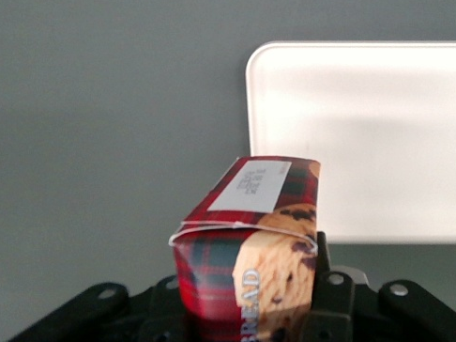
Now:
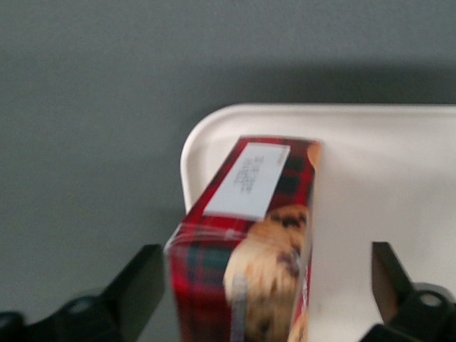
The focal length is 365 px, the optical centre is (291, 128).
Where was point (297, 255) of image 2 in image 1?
moved
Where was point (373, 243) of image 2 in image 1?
on the gripper
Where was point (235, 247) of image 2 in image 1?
moved
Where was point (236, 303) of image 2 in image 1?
moved
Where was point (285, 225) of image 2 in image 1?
moved
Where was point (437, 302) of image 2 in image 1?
on the gripper
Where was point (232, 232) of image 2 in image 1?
moved
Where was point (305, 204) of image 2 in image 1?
moved
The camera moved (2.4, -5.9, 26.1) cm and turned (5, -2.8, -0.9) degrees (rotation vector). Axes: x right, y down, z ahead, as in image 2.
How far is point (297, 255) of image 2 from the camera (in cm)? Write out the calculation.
Same point in image 1: it moved, so can't triangulate
Depth by eye ≈ 11.2 cm
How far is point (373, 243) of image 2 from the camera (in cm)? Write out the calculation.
Same point in image 1: it moves with the camera, so can't triangulate
Depth by eye ≈ 14.4 cm
